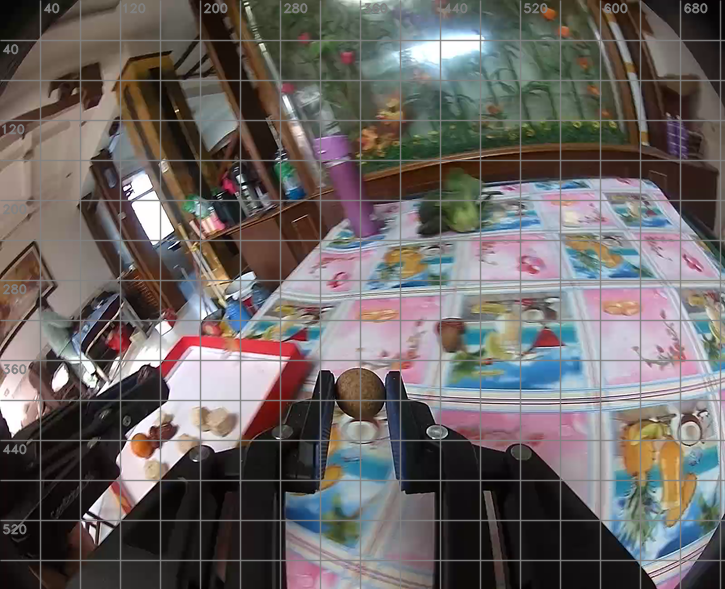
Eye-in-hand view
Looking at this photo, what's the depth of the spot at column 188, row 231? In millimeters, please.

around 1807 mm

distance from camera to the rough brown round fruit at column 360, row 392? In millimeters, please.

around 112 mm

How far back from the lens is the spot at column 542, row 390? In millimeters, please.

around 179 mm

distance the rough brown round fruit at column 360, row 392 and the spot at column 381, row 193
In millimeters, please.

around 1335 mm

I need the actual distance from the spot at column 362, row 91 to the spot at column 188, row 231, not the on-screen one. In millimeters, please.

around 1596 mm

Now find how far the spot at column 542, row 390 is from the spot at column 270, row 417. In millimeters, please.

around 233 mm

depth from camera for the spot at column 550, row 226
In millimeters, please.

around 355 mm

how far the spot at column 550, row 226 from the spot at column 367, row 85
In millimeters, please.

around 1173 mm

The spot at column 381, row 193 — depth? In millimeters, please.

around 1303 mm

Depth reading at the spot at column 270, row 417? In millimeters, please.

around 230 mm

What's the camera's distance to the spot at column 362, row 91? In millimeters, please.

around 1052 mm

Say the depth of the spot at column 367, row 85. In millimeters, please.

around 1024 mm

